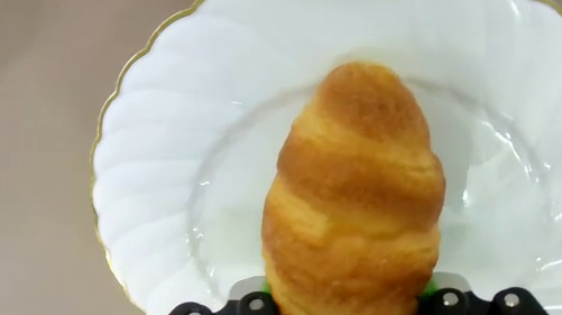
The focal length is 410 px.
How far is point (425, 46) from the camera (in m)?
0.108
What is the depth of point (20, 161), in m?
0.154
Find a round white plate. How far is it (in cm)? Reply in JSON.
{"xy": [528, 112], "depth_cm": 11.5}
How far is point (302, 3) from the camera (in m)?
0.104
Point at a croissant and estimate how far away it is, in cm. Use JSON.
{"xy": [353, 202], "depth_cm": 9.6}
